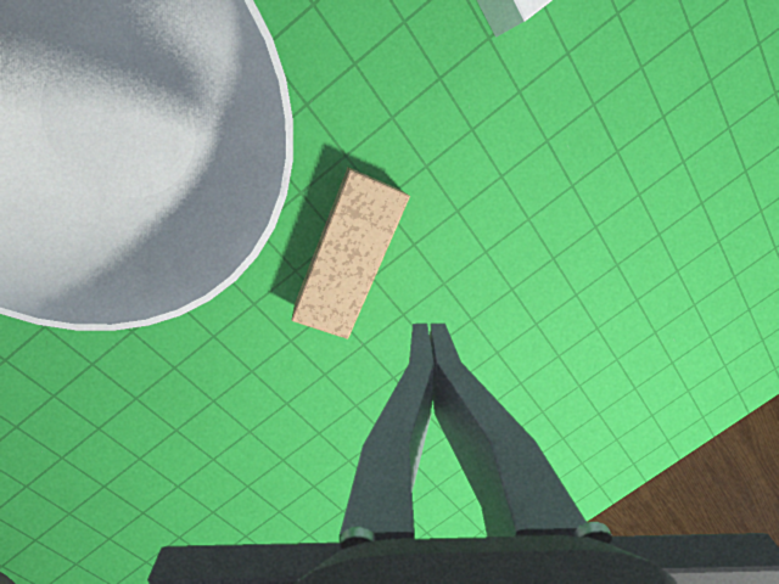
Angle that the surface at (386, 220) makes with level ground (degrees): 0
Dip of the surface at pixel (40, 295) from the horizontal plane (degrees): 69
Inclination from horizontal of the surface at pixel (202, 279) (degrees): 68
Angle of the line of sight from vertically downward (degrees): 21
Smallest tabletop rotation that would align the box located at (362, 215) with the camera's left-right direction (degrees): 66
